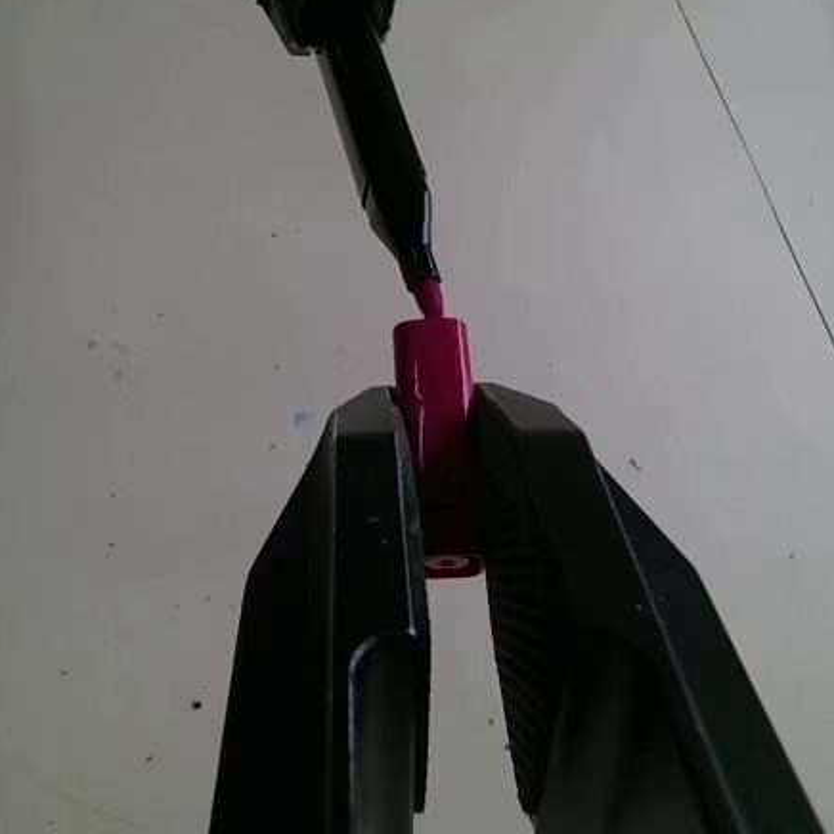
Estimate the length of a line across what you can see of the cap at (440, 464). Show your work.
Actual size ≈ 3.3 cm
Endpoints: (429, 318), (450, 577)
Apparent size = sqrt((450 - 429)^2 + (577 - 318)^2) = 260 px
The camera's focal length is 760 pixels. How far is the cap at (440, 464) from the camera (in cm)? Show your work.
Distance from the camera = focal length * actual size / apparent size = 760 * 3.3 / 260 = 9.6 cm
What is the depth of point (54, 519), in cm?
16.8
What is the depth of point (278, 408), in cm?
19.5
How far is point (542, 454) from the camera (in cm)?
7.5
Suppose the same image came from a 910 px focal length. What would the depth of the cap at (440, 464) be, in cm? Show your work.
Distance from the camera = focal length * actual size / apparent size = 910 * 3.3 / 260 = 11.6 cm
